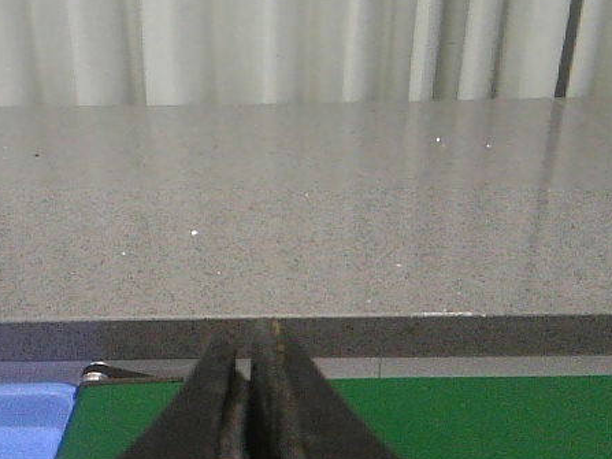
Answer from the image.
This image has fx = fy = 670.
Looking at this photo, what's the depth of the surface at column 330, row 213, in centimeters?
Approx. 71.7 cm
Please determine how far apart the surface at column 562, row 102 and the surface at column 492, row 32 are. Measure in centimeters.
Approx. 16.2 cm
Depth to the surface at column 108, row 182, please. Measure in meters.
Approx. 0.789 m
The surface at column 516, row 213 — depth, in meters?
Approx. 0.722 m
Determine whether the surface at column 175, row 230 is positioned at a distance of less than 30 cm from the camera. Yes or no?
No
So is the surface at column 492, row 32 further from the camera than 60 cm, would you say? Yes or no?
Yes
